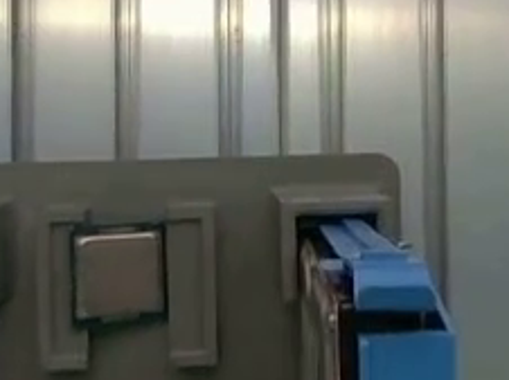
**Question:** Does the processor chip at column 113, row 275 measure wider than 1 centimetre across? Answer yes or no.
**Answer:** yes

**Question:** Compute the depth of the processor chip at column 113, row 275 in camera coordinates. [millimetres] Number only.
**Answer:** 326

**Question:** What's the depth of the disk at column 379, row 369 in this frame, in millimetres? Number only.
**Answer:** 187

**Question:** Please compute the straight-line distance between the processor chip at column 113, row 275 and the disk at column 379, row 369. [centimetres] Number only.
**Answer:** 16.1

